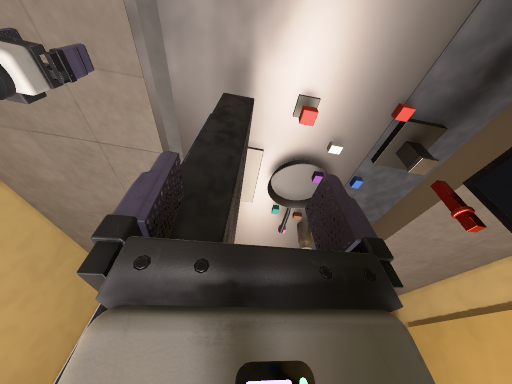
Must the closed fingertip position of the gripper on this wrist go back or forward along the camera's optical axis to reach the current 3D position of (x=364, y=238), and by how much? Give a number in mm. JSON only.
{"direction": "back", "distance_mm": 43}

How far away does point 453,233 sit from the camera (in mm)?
2111

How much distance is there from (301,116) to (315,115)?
3.4 cm

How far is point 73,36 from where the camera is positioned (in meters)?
1.047

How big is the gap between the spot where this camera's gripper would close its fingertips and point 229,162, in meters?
0.088

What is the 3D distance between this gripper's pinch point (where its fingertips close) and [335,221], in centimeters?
6.0

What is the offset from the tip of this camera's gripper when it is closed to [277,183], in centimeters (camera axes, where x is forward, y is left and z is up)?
(60.1, -8.9, 2.9)

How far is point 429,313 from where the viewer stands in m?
3.187

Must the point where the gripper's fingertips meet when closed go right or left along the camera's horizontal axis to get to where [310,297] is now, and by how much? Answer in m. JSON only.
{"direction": "right", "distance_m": 0.021}

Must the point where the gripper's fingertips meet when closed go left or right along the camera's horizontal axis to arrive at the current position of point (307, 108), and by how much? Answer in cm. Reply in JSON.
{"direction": "right", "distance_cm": 13.3}

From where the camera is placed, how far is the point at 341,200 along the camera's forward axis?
0.353 ft

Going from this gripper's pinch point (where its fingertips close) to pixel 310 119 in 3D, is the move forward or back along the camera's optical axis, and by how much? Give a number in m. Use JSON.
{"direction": "forward", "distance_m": 0.338}

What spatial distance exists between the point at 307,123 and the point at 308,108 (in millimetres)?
36

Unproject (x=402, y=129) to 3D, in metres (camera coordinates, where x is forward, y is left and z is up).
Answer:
(0.511, -0.409, 0.174)

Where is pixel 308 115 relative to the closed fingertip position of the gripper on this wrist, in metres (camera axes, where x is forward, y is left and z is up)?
(0.331, -0.136, 0.188)

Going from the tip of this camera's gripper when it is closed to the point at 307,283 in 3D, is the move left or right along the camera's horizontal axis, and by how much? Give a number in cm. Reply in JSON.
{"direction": "right", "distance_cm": 2.0}

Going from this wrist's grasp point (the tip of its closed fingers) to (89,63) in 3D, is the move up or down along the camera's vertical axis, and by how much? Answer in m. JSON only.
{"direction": "up", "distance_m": 0.216}

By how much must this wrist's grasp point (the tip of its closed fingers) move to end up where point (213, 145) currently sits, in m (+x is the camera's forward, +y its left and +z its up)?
(0.095, 0.049, 0.052)

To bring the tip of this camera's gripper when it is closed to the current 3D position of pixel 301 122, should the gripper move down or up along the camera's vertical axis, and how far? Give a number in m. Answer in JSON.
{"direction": "up", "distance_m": 0.176}

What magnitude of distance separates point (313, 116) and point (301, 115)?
3.0cm
